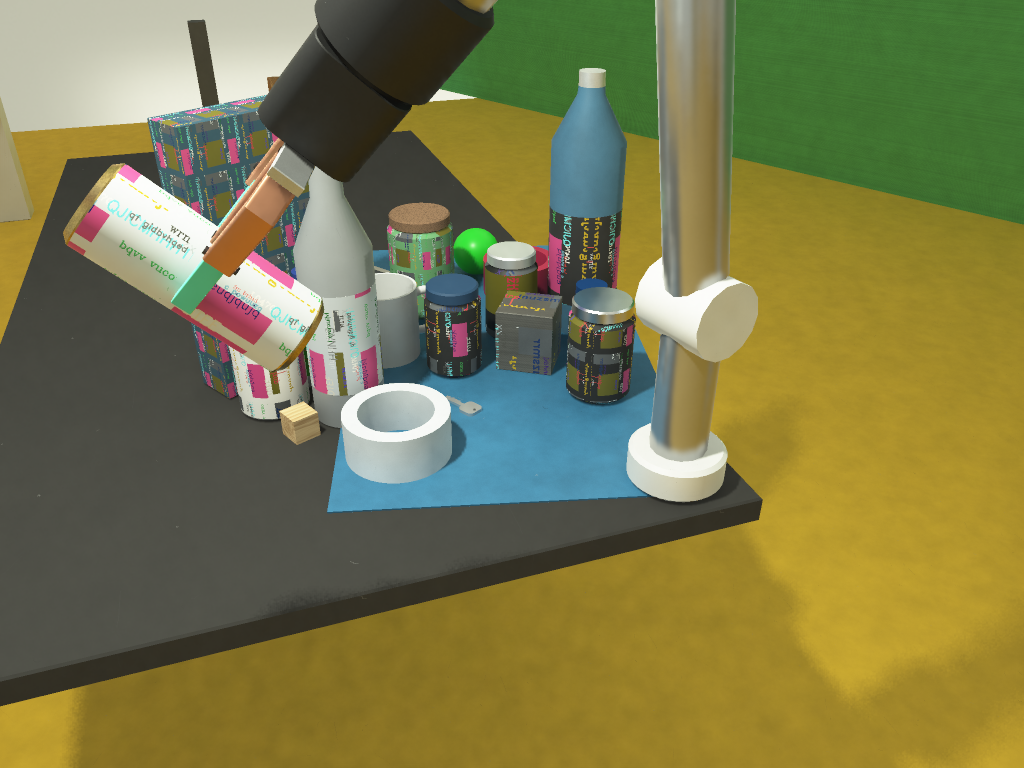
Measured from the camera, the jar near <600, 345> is 0.881 meters away.
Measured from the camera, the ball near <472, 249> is 1.184 meters away.
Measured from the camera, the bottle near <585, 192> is 0.970 meters away.
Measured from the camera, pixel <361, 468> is 0.806 meters away.
